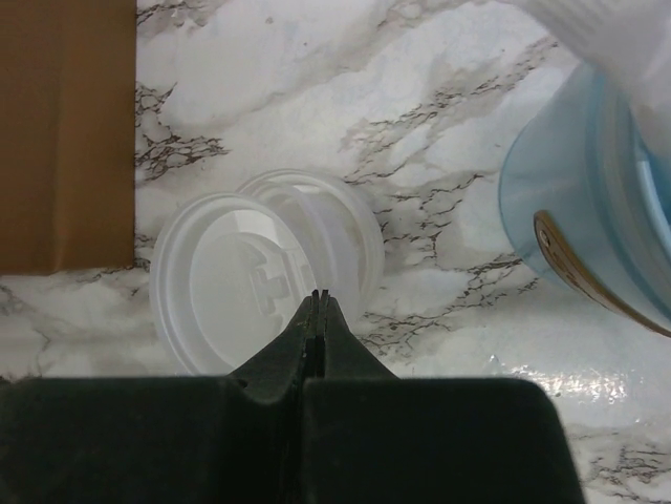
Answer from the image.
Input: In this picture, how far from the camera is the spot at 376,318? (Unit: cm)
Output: 23.8
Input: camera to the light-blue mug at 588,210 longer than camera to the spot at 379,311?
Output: No.
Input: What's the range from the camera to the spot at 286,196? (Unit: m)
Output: 0.222
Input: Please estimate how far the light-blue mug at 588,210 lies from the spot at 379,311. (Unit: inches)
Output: 5.9
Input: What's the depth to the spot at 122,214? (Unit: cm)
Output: 26.1
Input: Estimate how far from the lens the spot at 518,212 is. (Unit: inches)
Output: 8.0
